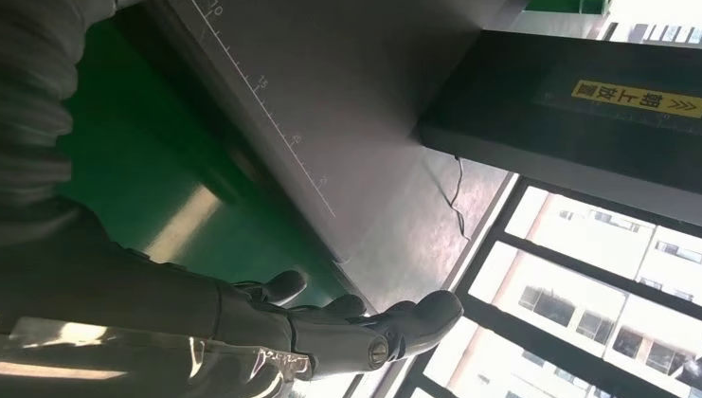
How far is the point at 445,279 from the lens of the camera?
2.351 feet

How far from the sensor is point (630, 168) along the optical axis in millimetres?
300

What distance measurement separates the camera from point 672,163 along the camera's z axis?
0.954ft

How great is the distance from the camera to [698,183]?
27.7 centimetres

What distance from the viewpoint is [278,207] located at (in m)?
0.324

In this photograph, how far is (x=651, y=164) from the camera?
296 mm
